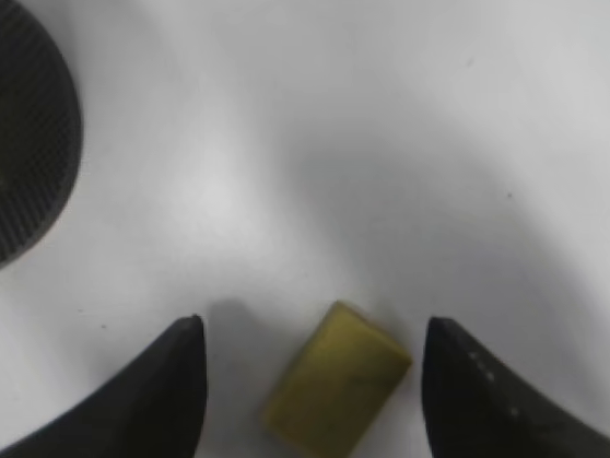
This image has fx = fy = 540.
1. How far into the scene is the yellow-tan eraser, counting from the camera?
0.129 metres.
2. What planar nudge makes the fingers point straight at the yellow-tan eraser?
Right: 0.006 metres, down: 0.010 metres.
